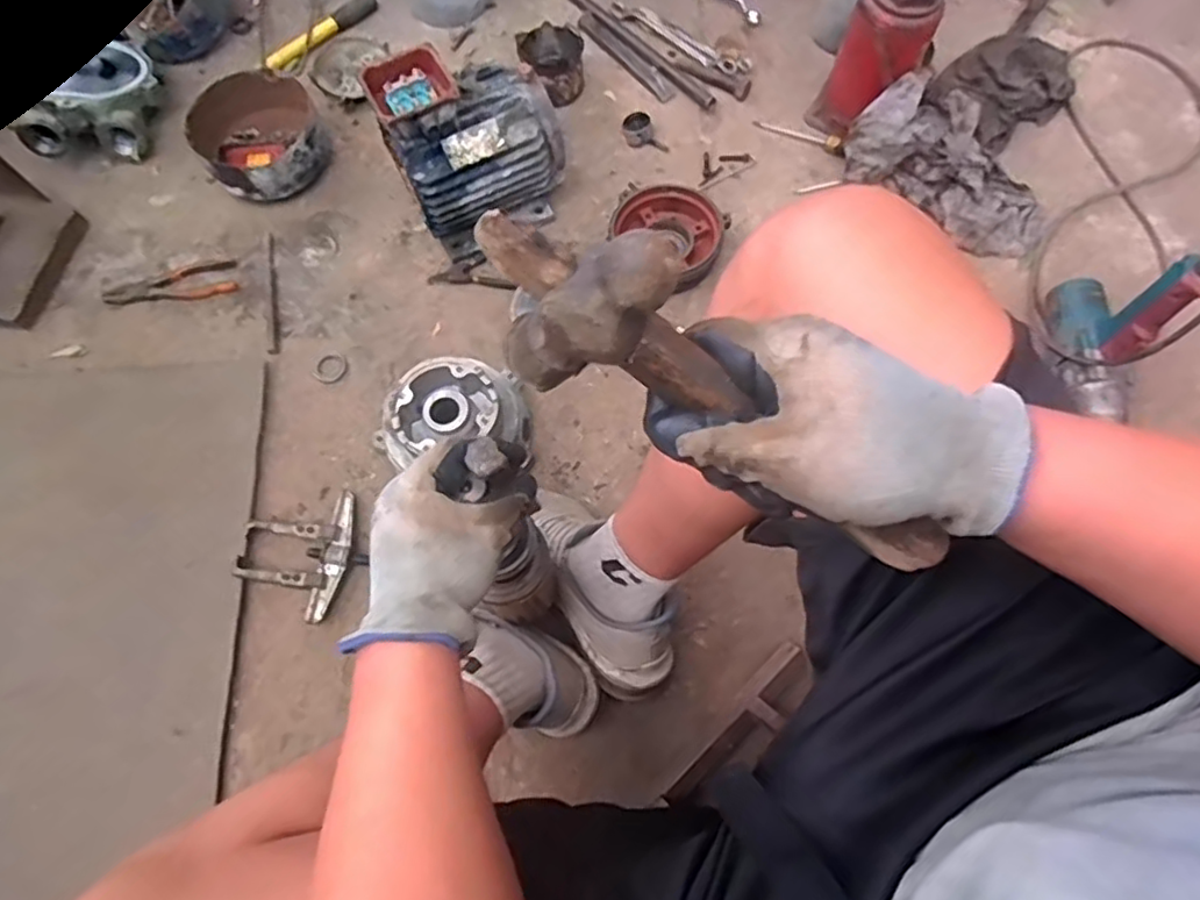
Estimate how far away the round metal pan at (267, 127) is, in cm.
107.5
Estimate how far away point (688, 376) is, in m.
0.312
